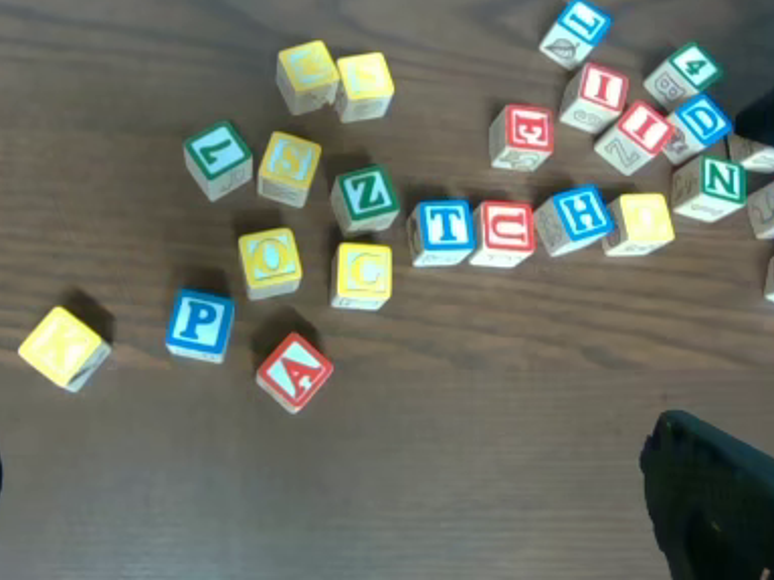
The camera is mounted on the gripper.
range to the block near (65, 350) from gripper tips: 0.266 m
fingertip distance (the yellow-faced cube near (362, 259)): 0.269 m
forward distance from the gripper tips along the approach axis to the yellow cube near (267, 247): 0.244 m
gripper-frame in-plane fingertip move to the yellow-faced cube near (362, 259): Right 0.026 m, down 0.108 m
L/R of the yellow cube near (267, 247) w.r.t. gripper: Left
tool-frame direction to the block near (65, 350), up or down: Down
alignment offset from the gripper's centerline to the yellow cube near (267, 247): Left 0.026 m, down 0.101 m
